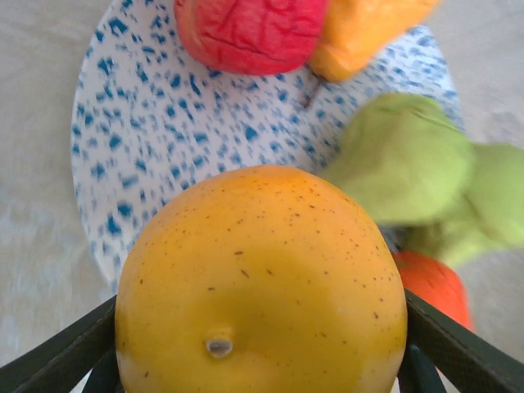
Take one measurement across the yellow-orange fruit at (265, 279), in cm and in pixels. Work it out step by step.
True size ~ 6.6 cm
Edge pixels: (120, 279), (400, 279)
Size in pixels = 400 - 120 = 280 px
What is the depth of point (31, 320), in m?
0.13
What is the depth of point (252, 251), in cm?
6.5
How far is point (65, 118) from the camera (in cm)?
13.3
